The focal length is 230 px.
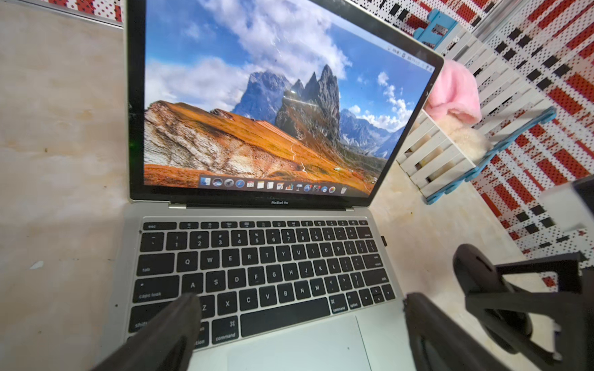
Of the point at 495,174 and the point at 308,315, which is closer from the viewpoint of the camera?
the point at 308,315

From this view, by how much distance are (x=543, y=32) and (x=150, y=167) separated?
82.5 cm

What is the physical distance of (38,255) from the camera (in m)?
0.17

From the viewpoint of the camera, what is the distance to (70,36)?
285 millimetres

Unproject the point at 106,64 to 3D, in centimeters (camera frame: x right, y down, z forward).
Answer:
(-24.0, -14.4, 28.6)

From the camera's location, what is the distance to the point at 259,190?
0.850 feet

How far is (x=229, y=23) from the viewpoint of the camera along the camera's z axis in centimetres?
16.4

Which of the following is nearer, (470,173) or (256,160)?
(256,160)

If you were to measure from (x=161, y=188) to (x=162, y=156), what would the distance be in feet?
0.10

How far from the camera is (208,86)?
18.2cm

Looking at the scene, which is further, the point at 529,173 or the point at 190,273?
the point at 529,173

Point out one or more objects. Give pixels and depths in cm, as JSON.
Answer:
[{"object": "screen", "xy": [264, 101], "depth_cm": 20.5}]

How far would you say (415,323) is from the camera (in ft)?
0.29

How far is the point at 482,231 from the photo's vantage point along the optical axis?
1.589 feet

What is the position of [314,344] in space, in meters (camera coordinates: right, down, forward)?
(0.016, 0.140, 0.218)

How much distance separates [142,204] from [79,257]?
0.06 meters

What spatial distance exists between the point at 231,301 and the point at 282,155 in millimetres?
139

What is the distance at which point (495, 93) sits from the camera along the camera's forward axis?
0.52 metres
